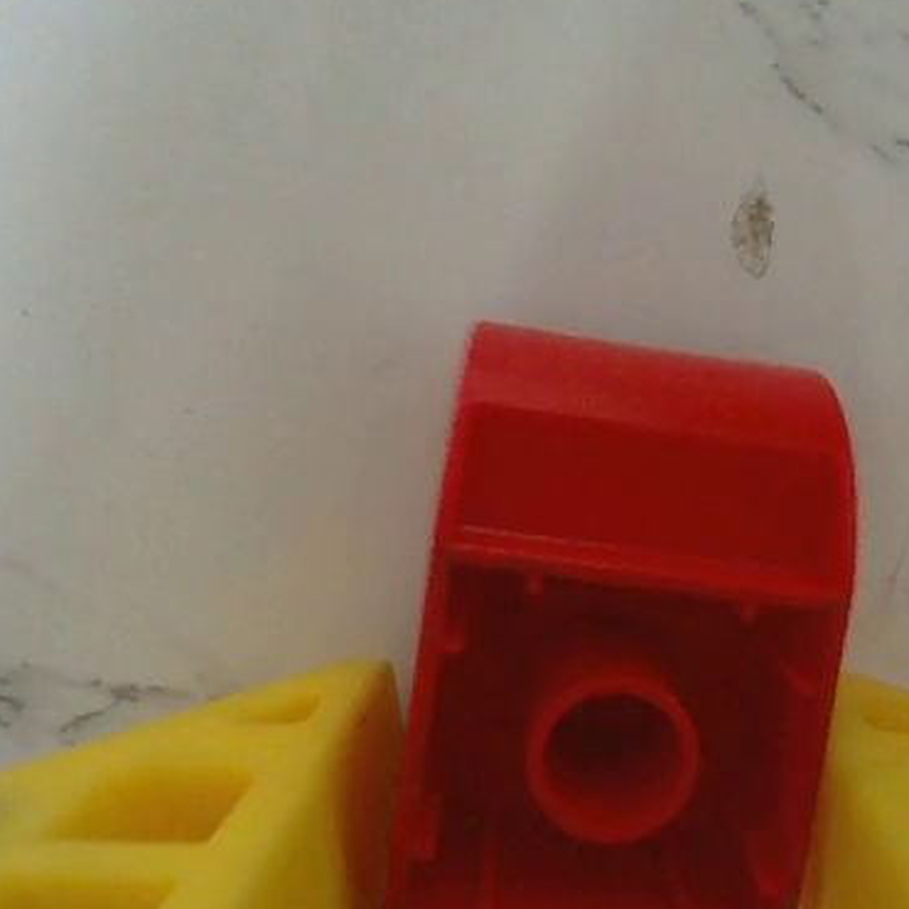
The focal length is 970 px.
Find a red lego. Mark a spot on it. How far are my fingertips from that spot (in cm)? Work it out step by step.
Where the fingertips would meet: at (588, 713), depth: about 9.5 cm
Red lego: at (644, 558), depth: about 7.2 cm
Ahead = object depth - fingertip depth = 7.2 - 9.5 = -2.3 cm
Right of the fingertips: about 0.4 cm
Down from the fingertips: about -1.9 cm
Straight-line distance = sqrt(ahead^2 + right^2 + down^2) = sqrt((-2.3)^2 + 0.4^2 + (-1.9)^2) = 3.0 cm
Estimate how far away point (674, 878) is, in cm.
7.9
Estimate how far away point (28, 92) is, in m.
0.09
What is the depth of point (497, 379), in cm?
7.6
